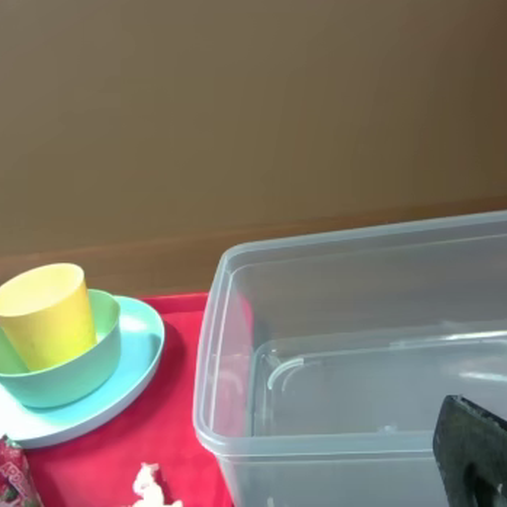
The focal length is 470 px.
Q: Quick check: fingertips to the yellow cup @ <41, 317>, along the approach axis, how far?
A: Approx. 21.7 cm
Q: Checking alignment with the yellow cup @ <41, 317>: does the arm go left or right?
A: Left
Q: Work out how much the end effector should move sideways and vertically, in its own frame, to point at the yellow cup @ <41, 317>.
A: Left: 12.4 cm and down: 12.0 cm
